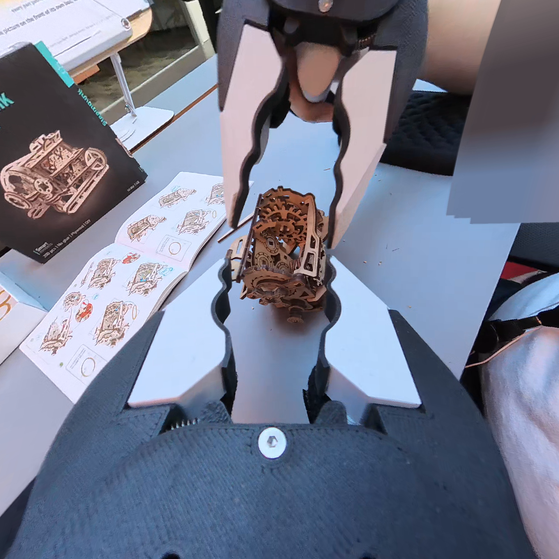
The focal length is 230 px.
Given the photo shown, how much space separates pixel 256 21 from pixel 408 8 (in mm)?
73

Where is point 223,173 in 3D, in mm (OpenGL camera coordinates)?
(-34, 64, -142)

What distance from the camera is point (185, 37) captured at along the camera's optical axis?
392.5cm

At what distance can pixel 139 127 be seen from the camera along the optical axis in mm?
501

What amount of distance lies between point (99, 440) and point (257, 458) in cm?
3.8

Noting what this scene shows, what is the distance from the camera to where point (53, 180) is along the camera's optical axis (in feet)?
0.983

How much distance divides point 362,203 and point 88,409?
26.5cm

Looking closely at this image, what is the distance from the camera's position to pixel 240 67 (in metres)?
0.125

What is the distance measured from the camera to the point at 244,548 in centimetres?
3.8

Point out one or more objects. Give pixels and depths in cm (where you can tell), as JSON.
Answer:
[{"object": "black model box", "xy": [60, 151], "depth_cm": 29.2}, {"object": "open instruction booklet", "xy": [136, 272], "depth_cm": 26.8}, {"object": "grey table", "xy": [408, 272], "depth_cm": 20.3}, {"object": "thin wooden strip", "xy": [240, 225]}, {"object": "half-built wooden gear model", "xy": [281, 257], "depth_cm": 16.4}]

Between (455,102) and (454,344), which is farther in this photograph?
(455,102)

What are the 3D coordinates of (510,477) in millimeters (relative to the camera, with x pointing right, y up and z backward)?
(163, -139, -165)

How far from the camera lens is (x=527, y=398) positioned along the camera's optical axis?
0.169 metres

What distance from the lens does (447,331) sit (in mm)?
172

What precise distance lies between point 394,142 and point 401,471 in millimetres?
309

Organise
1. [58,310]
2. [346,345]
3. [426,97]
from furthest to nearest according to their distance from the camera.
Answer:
[426,97]
[58,310]
[346,345]

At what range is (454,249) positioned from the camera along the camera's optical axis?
0.667 ft

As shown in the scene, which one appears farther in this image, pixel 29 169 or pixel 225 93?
pixel 29 169
